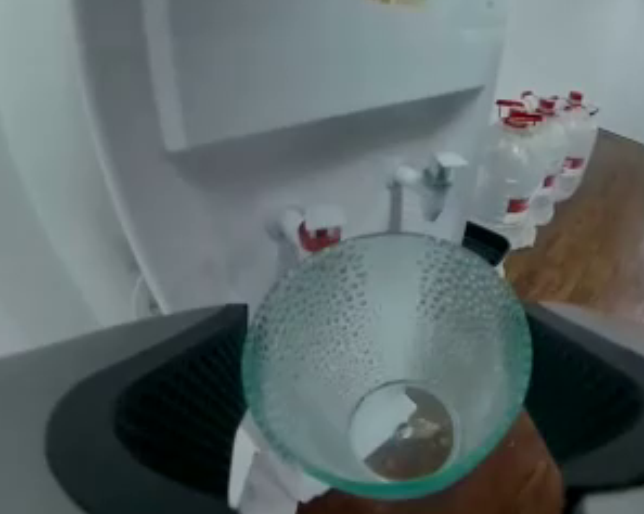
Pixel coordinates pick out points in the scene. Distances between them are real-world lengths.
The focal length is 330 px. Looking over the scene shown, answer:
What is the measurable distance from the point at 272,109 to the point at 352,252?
0.094m

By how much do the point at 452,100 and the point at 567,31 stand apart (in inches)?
58.54

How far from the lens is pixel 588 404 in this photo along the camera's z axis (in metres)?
0.069

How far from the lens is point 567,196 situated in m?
1.347

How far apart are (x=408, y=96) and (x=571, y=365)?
185 millimetres

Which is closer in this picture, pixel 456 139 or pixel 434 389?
pixel 434 389

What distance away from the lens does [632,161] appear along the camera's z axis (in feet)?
5.271

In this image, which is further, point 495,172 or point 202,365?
point 495,172

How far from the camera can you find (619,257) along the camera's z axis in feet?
3.590

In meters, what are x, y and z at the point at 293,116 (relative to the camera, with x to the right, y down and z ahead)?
(-0.017, -0.072, 0.162)

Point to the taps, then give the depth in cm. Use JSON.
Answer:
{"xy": [423, 181], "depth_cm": 27.2}

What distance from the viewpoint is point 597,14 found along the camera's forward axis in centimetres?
100.4

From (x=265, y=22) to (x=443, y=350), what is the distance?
5.77 inches

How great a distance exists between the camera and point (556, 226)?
4.077 feet

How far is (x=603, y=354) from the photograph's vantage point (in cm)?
6.3

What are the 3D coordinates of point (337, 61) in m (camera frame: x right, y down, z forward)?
(0.004, -0.101, 0.152)

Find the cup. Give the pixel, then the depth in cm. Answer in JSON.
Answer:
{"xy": [387, 356], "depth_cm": 10.0}

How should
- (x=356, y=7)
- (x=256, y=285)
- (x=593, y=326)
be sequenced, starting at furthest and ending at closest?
(x=256, y=285) > (x=356, y=7) > (x=593, y=326)

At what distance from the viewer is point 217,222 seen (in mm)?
217
